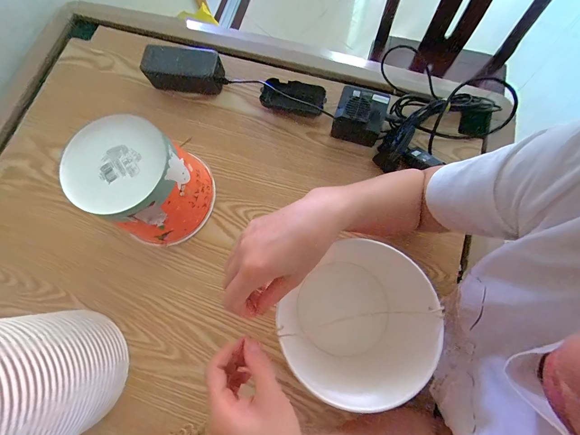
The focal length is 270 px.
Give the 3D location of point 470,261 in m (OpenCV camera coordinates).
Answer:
(0.266, 0.065, 0.401)

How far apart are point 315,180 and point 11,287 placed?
0.496 m

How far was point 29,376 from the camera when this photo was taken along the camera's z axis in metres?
0.307

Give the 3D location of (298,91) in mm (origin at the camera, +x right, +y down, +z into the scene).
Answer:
(14, -215, 465)

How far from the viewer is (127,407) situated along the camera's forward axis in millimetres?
381

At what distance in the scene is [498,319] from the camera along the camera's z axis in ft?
0.880

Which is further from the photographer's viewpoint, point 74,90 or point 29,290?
point 74,90

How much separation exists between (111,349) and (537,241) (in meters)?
0.508

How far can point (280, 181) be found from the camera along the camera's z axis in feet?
1.483

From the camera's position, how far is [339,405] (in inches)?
10.12

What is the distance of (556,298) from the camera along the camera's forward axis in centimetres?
21.2

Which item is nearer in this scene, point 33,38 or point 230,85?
point 230,85

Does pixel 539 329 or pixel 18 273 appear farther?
pixel 18 273

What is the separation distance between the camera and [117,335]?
400 mm

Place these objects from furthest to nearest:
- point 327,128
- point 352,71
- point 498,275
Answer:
1. point 352,71
2. point 327,128
3. point 498,275

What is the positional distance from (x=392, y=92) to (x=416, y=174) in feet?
0.693

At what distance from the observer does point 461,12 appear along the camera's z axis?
0.771m

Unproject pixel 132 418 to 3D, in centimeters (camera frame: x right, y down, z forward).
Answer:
(-21.9, 28.0, 37.9)

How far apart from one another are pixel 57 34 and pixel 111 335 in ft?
2.028

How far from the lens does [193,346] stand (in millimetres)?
397

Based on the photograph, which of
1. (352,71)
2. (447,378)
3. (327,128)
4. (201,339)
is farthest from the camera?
(352,71)

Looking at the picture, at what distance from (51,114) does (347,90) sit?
528mm

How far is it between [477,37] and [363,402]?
1.107 metres
